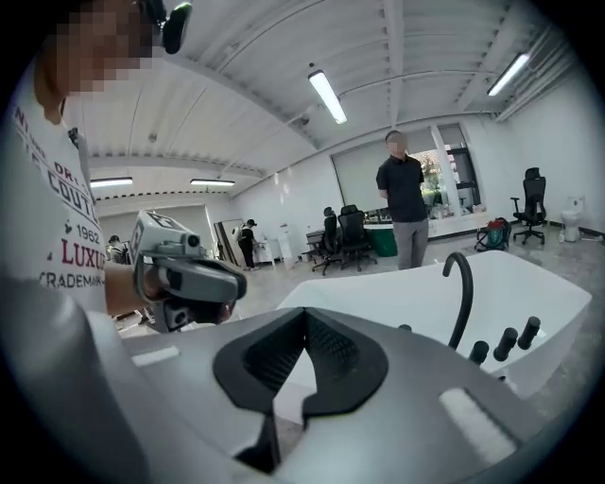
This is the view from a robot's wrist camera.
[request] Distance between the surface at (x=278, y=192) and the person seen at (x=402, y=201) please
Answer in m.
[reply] Approximately 3.6 metres.
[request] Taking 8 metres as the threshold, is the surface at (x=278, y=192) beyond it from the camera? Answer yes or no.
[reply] no
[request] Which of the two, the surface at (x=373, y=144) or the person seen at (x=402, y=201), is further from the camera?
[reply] The surface at (x=373, y=144) is further.
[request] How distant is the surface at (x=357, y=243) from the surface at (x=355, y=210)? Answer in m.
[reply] My estimate is 0.7 metres.
